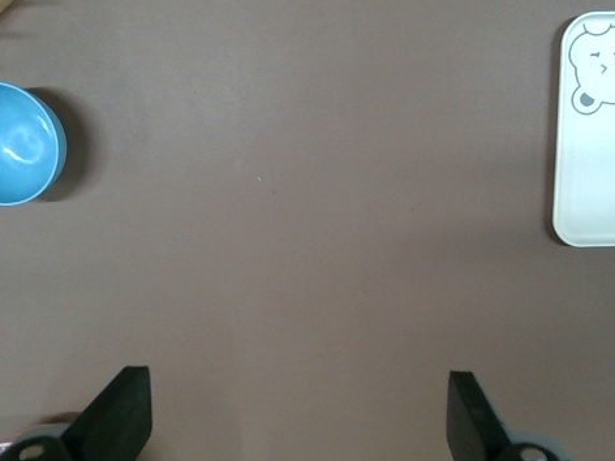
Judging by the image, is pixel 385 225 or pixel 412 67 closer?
pixel 412 67

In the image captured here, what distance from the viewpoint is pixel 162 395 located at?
0.671 metres

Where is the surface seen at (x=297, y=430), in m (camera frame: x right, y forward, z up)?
(-0.012, 0.668, -0.260)

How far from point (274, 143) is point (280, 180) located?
44 millimetres

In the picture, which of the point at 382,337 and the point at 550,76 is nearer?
the point at 550,76

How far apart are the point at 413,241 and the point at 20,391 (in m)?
0.546

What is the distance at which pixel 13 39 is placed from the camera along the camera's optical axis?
59.0cm

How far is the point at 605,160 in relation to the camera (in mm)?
567

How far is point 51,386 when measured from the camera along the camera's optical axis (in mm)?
680

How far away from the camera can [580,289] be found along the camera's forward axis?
0.603m

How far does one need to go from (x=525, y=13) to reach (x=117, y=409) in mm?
580

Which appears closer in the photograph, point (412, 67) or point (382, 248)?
point (412, 67)

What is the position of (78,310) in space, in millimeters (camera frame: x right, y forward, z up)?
(-288, 655, -101)

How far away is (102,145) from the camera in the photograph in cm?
60.8

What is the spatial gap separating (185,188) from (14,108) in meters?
0.211

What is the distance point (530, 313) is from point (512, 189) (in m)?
0.157

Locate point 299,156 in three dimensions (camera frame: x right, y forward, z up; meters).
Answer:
(-0.009, 0.594, 0.087)

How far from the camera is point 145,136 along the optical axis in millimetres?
602

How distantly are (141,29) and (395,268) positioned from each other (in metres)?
0.409

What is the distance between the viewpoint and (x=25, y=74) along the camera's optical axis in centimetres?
59.7

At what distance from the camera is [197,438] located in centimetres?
68.1
